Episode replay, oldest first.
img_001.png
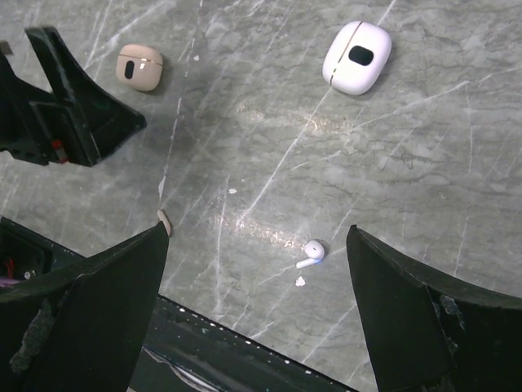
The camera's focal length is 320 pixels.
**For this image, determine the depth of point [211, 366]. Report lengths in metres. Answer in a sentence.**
The camera is separated from point [211, 366] by 0.323 m.

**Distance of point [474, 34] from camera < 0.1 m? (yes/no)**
no

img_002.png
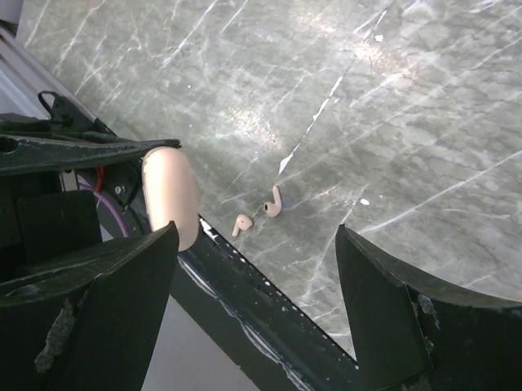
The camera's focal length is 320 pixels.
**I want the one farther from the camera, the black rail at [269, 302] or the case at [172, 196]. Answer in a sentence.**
Looking at the black rail at [269, 302] and the case at [172, 196], the one further back is the black rail.

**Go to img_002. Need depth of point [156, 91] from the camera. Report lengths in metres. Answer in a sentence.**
Point [156, 91] has a depth from the camera of 0.392 m.

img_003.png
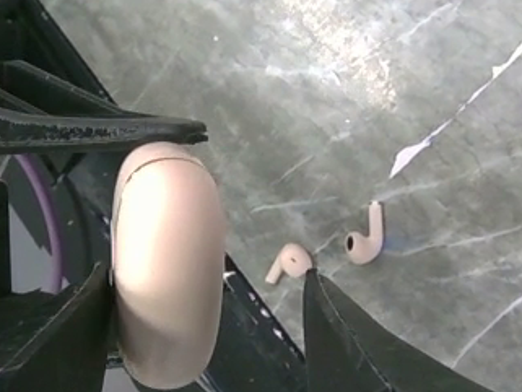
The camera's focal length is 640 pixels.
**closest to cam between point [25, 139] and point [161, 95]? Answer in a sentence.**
Comparing point [25, 139] and point [161, 95], the smaller distance from the camera belongs to point [25, 139].

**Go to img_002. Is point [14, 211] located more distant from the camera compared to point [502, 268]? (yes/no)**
no

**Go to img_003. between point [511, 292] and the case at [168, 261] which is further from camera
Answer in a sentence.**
Of the two, point [511, 292] and the case at [168, 261], the farther is point [511, 292].

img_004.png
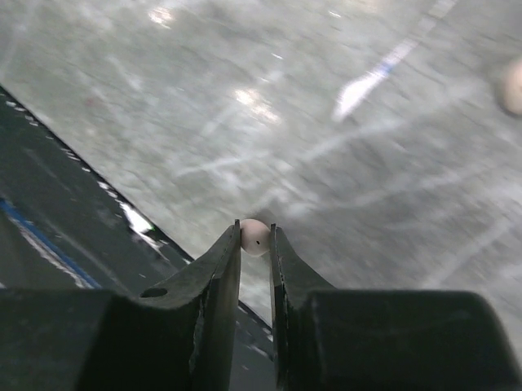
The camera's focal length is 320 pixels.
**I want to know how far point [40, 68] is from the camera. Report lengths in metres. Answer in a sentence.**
From where the picture was taken, point [40, 68] is about 0.159 m away.

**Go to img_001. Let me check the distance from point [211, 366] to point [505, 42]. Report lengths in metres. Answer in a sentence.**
Between point [211, 366] and point [505, 42], the distance is 0.376 m.

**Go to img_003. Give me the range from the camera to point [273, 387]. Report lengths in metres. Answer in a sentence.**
Along the camera's viewing axis, point [273, 387] is 0.357 m out.

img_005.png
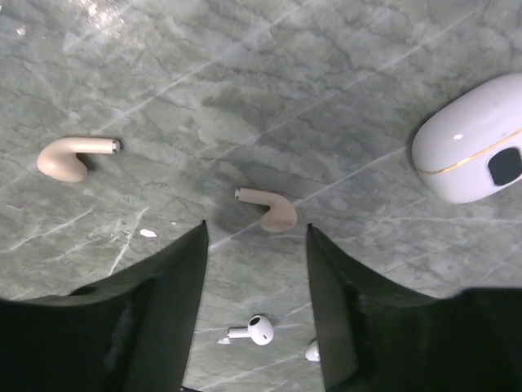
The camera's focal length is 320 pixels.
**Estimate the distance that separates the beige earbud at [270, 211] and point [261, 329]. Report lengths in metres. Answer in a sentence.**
The actual distance between the beige earbud at [270, 211] and point [261, 329] is close to 0.088 m.

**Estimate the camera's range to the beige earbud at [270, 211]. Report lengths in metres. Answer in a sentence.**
In camera coordinates, the beige earbud at [270, 211] has a depth of 0.159 m.

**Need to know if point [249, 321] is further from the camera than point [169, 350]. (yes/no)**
yes

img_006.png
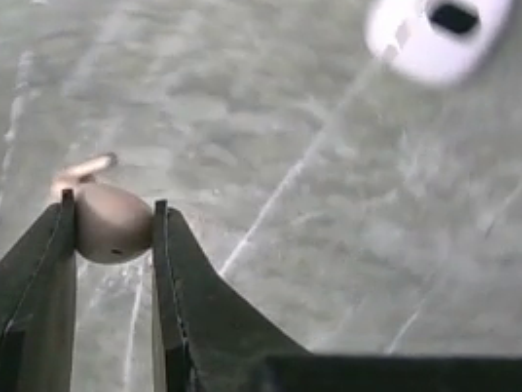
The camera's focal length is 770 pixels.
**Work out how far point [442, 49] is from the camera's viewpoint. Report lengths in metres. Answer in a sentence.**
The distance from the camera to point [442, 49] comes out to 0.296 m.

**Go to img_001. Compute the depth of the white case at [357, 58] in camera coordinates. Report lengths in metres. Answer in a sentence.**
Along the camera's viewing axis, the white case at [357, 58] is 0.244 m out.

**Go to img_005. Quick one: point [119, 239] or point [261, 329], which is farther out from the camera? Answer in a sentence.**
From the camera's viewpoint, the farther of point [261, 329] and point [119, 239] is point [261, 329].

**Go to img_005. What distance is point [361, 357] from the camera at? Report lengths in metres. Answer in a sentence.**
Looking through the camera, point [361, 357] is about 0.060 m away.

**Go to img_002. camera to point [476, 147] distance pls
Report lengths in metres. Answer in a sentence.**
The photo places point [476, 147] at a depth of 0.249 m.

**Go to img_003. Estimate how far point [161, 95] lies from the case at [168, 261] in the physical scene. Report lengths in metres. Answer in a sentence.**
Point [161, 95] lies at a distance from the case at [168, 261] of about 0.266 m.

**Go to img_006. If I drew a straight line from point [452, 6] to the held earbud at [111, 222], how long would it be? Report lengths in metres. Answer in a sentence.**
As the crow flies, point [452, 6] to the held earbud at [111, 222] is 0.193 m.

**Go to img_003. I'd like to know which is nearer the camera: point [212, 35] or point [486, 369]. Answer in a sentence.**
Weighing point [212, 35] against point [486, 369] for camera distance, the nearer is point [486, 369].

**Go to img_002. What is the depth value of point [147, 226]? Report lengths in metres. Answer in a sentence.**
From the look of it, point [147, 226] is 0.423 m from the camera.

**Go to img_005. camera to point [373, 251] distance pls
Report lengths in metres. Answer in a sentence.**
The range from the camera to point [373, 251] is 0.181 m.

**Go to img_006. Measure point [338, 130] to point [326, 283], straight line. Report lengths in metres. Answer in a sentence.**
Taking depth into account, point [338, 130] and point [326, 283] are 0.067 m apart.

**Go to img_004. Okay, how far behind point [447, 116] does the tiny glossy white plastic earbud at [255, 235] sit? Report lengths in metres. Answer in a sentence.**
The camera's distance to the tiny glossy white plastic earbud at [255, 235] is greater than its distance to point [447, 116] by 0.026 m.

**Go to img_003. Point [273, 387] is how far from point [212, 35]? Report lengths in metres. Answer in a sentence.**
The real-world distance between point [212, 35] and point [273, 387] is approximately 0.200 m.

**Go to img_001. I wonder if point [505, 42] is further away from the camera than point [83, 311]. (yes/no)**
yes

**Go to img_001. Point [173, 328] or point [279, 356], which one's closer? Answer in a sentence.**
Of point [279, 356] and point [173, 328], nearest the camera position is point [279, 356].

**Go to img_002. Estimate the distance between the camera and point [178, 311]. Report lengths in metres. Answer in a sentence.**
Point [178, 311] is at a depth of 0.417 m.

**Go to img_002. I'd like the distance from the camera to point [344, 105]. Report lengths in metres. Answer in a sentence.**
The range from the camera to point [344, 105] is 0.292 m.

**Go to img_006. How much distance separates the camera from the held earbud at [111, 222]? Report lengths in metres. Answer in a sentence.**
The z-distance from the camera to the held earbud at [111, 222] is 0.145 m.

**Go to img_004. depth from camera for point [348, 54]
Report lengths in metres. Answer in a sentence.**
The estimated depth of point [348, 54] from the camera is 0.123 m.

